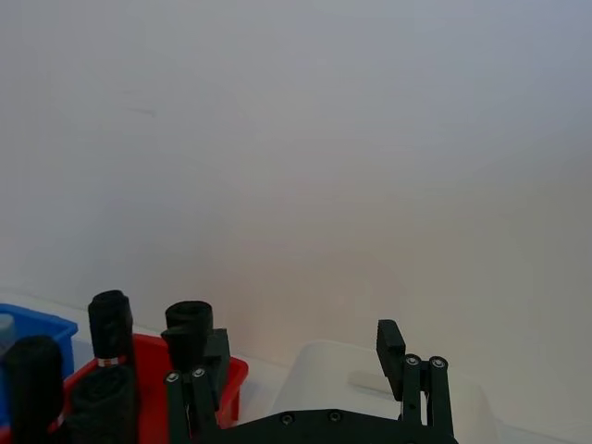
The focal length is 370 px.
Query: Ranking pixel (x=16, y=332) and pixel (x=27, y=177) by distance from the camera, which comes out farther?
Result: pixel (x=27, y=177)
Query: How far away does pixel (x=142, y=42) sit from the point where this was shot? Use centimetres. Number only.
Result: 47.2
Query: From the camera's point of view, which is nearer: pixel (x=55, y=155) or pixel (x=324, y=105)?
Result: pixel (x=324, y=105)
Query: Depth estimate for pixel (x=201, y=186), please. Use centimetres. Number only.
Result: 50.4
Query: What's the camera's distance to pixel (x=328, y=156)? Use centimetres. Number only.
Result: 43.8
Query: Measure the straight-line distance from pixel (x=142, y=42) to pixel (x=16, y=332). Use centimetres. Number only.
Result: 41.3
